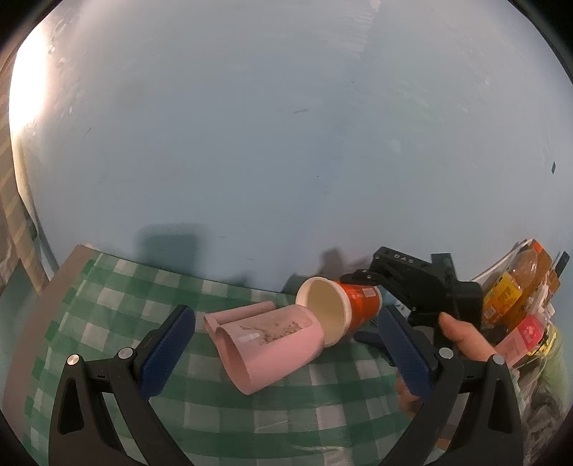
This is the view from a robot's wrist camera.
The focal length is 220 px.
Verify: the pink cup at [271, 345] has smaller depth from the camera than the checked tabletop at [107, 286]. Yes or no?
yes
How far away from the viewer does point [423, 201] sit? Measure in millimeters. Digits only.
252
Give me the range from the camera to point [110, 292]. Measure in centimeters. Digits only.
21.9
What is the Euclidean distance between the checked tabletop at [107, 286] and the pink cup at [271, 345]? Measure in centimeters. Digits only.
23.6
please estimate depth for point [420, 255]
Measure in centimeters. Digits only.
30.9
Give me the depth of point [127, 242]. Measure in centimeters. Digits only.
26.1
